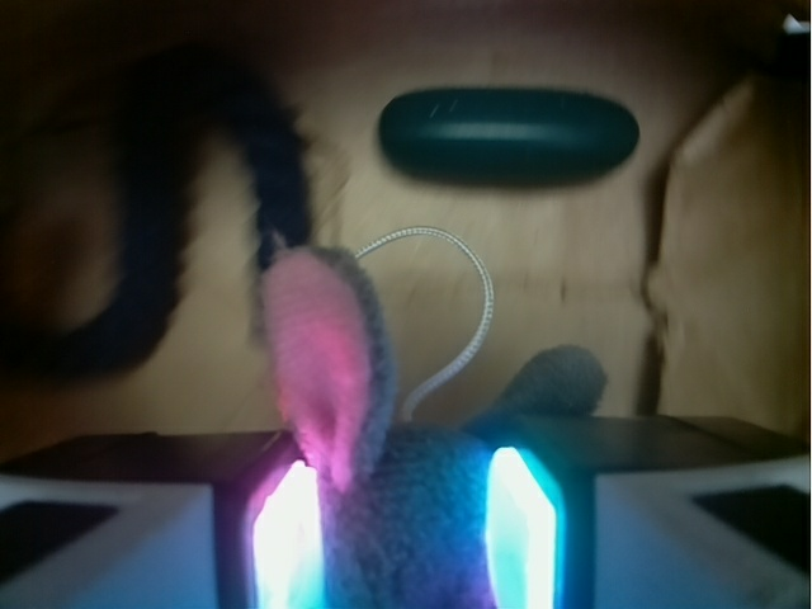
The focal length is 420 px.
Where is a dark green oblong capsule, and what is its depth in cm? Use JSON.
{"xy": [505, 136], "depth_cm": 10.6}
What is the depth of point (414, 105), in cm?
10.8
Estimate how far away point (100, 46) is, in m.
0.10
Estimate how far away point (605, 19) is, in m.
0.11
